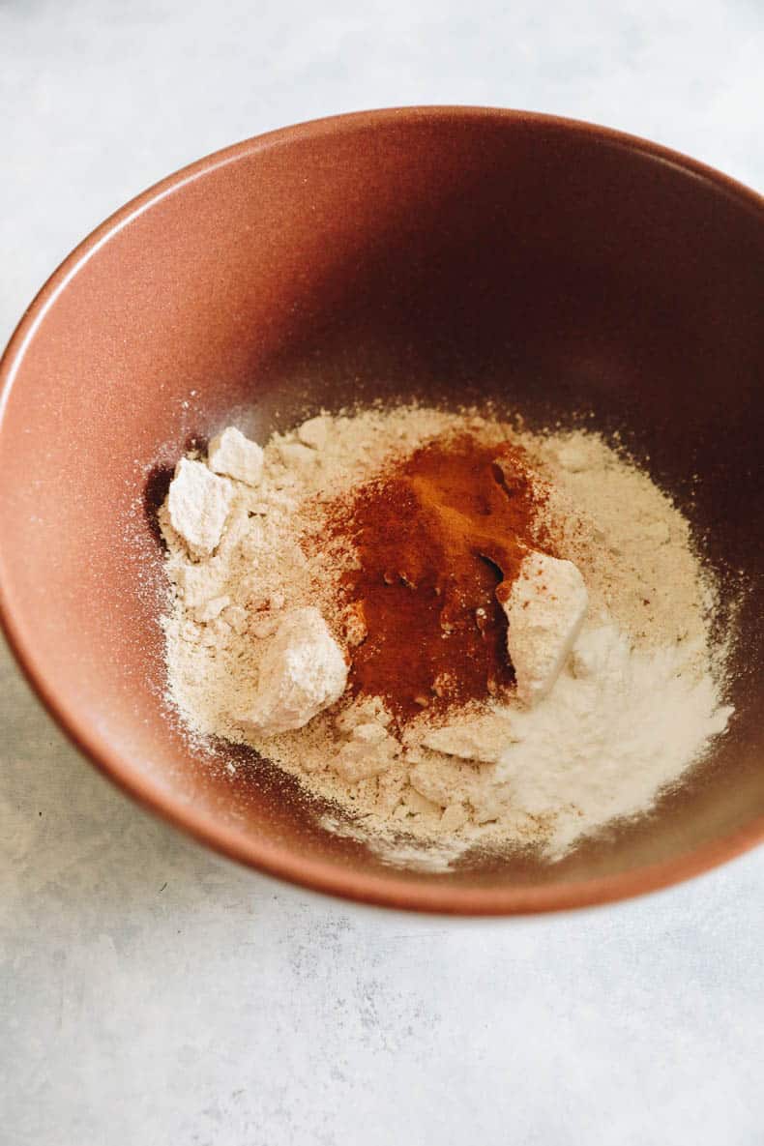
Not the length, the width: how wide is the ground cinnamon near (438, 573)?
A) 41 millimetres
B) 80 millimetres
C) 156 millimetres
Answer:
A
